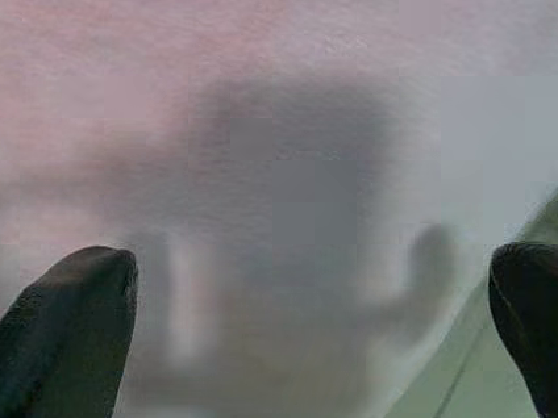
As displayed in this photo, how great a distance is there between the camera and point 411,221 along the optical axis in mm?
160

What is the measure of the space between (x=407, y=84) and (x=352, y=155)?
0.02 metres

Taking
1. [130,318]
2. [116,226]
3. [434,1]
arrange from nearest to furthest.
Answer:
1. [130,318]
2. [434,1]
3. [116,226]

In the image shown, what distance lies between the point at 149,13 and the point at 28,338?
8.0 cm

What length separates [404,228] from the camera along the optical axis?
16.0 centimetres

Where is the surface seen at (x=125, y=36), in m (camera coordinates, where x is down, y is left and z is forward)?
(-0.040, 0.036, 0.124)

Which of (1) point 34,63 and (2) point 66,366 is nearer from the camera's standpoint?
(2) point 66,366

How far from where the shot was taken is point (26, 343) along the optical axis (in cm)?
6.5

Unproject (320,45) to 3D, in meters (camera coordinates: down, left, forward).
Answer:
(-0.038, -0.009, 0.125)

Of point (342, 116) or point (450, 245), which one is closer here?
point (342, 116)

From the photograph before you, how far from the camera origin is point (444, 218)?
0.17 meters

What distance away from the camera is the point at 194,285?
0.16 metres

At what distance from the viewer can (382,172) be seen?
145 millimetres

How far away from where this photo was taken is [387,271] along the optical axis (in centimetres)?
16.8

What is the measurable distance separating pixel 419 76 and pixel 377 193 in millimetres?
34

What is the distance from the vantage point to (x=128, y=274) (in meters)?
0.10

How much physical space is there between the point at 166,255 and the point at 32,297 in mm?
81

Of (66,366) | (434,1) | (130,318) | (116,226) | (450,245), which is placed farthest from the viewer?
(450,245)

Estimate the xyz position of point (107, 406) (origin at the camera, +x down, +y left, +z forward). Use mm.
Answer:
(32, 28, 86)

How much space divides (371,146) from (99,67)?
2.76 inches

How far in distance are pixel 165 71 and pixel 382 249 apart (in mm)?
81

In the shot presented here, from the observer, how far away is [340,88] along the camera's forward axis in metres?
0.13

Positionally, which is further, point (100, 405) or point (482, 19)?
point (482, 19)
